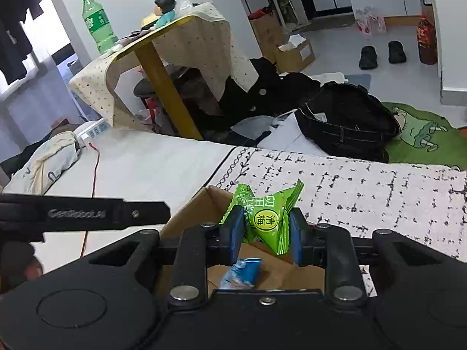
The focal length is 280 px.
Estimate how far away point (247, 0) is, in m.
2.43
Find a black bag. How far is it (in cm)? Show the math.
Location: (357, 129)
Edge pixels: (314, 96), (385, 150)
Size in the image = √((385 - 314)² + (150 - 96)²) = 89 px
Actual size ≈ 34.4 cm
Distance from the camera = focal length × actual size / size in the image = 280 × 34.4 / 89 = 108.2 cm
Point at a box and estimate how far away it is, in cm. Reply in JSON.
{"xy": [208, 205], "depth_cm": 32.1}
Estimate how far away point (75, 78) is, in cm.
68.5
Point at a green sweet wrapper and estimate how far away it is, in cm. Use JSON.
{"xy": [266, 213], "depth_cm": 13.0}
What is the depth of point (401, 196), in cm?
31.4
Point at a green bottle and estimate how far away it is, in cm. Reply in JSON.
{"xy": [94, 16], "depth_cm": 71.7}
